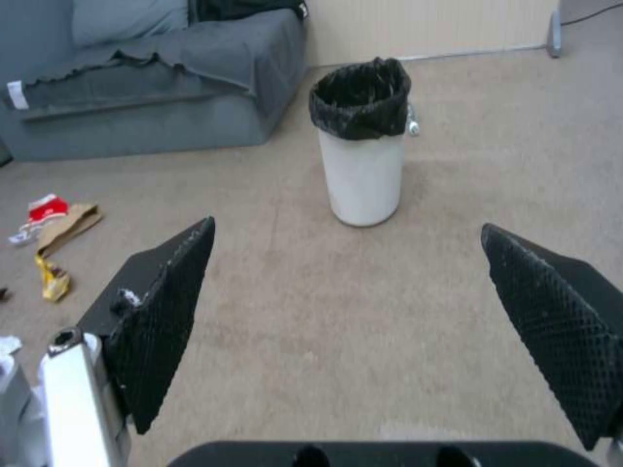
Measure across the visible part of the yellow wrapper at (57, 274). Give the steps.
Actual size ≈ 6.7 cm
Edge pixels: (42, 278), (66, 273)
Size in the image = √((66 − 42)² + (278 − 273)²) = 25 px
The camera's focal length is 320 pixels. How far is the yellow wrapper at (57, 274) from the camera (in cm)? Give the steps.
Distance from the camera = focal length × actual size / size in the image = 320 × 6.7 / 25 = 85.8 cm
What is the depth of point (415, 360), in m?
0.577
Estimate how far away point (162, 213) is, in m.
1.065
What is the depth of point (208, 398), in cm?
59.5
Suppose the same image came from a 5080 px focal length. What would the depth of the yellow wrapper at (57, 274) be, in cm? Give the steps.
Distance from the camera = focal length × actual size / size in the image = 5080 × 6.7 / 25 = 1361.4 cm
